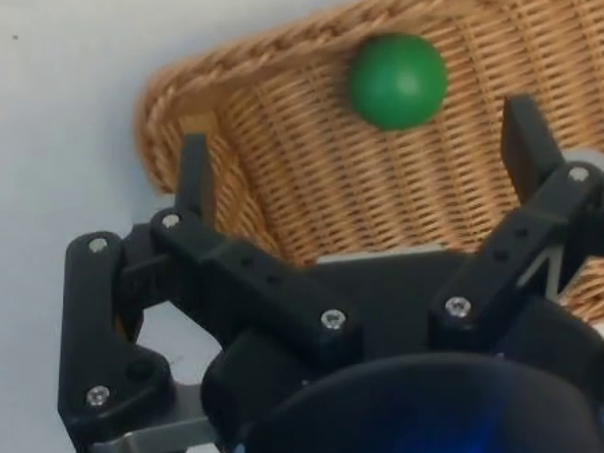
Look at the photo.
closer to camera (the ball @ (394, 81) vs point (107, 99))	the ball @ (394, 81)
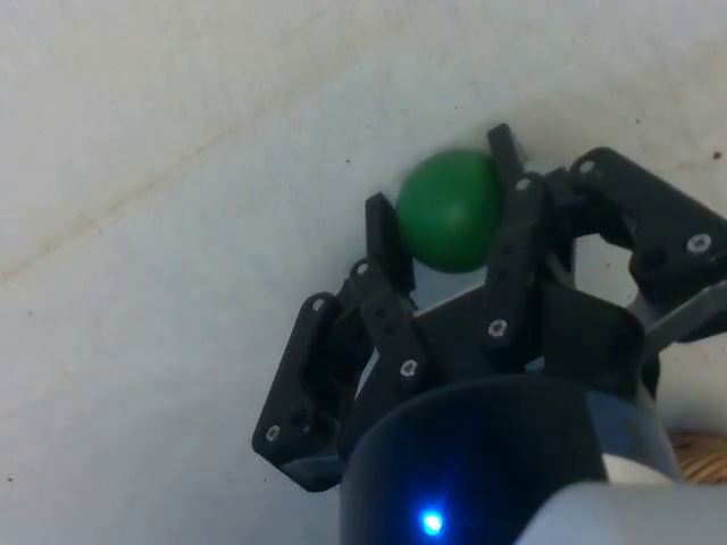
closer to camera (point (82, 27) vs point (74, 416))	point (82, 27)
